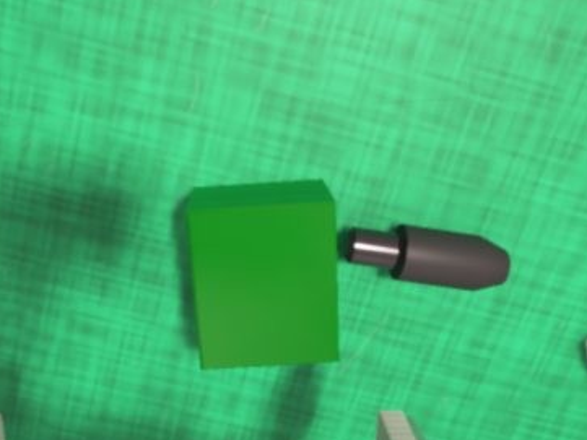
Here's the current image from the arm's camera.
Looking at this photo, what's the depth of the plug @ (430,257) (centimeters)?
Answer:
The camera is 14.5 centimeters from the plug @ (430,257).
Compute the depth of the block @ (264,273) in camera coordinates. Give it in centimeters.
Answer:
13.2 centimeters from the camera.
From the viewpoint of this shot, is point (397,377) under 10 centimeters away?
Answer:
no
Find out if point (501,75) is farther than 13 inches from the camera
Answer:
no
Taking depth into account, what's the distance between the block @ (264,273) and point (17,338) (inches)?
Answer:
Approximately 3.2 inches.
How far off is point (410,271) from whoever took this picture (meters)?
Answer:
0.145 meters from the camera.
